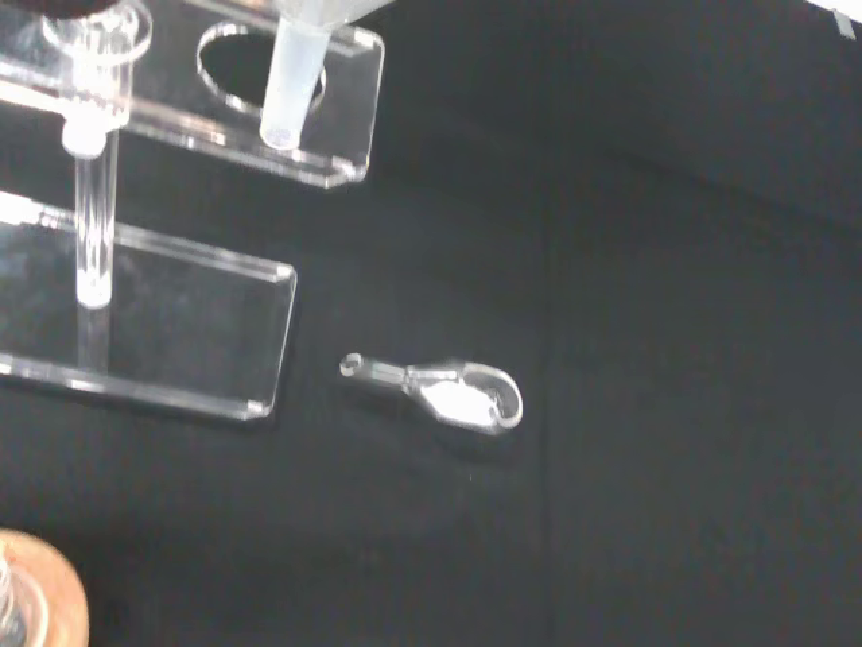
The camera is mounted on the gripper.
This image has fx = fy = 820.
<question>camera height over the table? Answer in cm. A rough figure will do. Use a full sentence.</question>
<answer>The camera is 40 centimetres above the table.</answer>
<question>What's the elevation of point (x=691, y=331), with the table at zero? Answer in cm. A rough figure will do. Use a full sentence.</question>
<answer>Measured up from the table, point (x=691, y=331) is at 0 centimetres.</answer>
